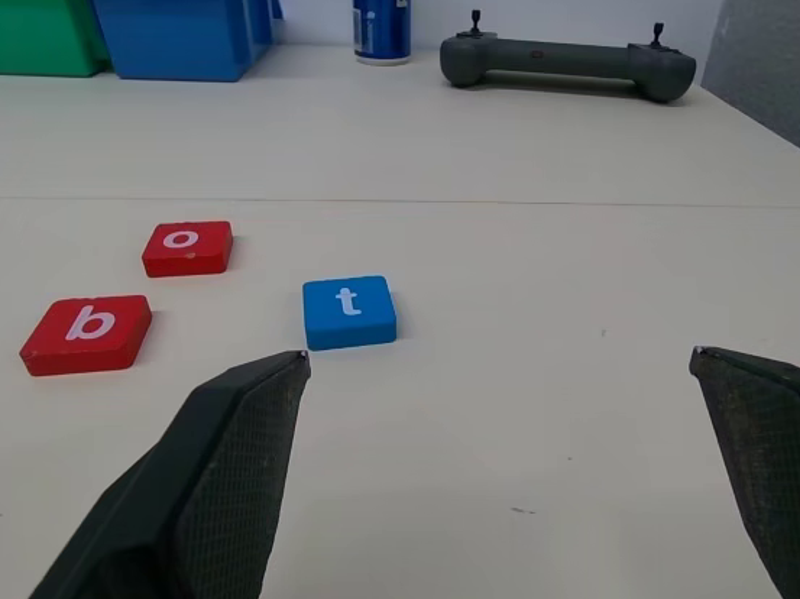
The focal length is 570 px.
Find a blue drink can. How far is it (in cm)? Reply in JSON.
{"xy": [379, 10], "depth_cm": 56.7}
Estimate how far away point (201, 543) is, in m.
0.061
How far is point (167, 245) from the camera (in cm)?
23.7
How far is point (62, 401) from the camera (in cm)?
17.5
